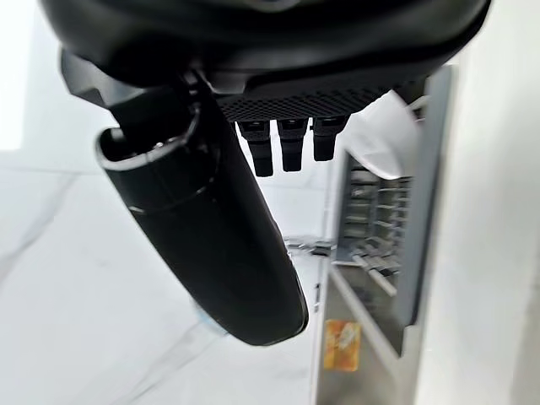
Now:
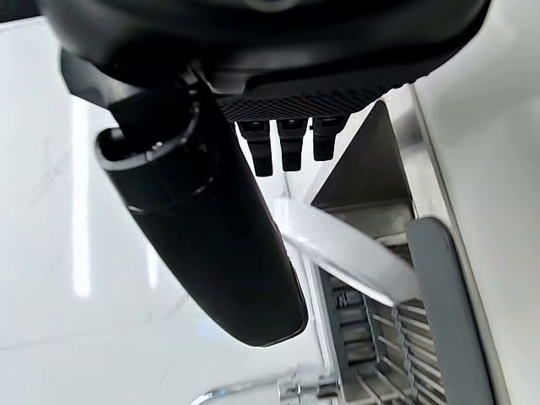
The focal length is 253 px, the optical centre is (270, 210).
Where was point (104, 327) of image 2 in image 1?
hidden
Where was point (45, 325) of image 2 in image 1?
hidden
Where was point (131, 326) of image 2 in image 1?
hidden
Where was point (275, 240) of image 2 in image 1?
on the gripper
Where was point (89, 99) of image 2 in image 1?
on the gripper
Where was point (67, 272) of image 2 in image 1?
hidden
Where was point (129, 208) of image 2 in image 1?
on the gripper
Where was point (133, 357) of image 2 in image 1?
hidden
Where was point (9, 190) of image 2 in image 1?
hidden
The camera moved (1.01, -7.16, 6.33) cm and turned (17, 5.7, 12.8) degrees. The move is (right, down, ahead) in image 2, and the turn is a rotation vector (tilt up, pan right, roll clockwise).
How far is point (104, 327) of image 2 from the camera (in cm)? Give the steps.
In image 1: hidden, so can't triangulate
Estimated depth ≈ 57.3 cm
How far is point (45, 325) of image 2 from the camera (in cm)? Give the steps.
In image 1: hidden, so can't triangulate
Estimated depth ≈ 57.5 cm
